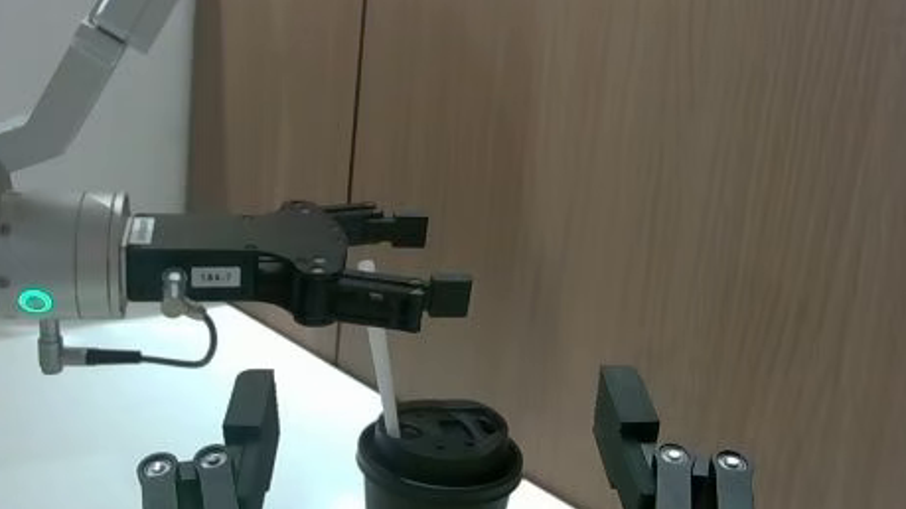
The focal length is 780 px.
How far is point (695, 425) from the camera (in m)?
0.481
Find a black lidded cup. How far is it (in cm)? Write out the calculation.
Pixel: (439, 484)
Opposite edges: (362, 474), (522, 466)
Size in pixels = sqrt((522 - 362)**2 + (474 - 466)**2) = 160 px
Physical size ~ 8.4 cm
Depth = focal length * physical size / size in pixels = 780 * 8.4 / 160 = 41.0 cm
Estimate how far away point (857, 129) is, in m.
0.400
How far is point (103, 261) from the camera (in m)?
0.322
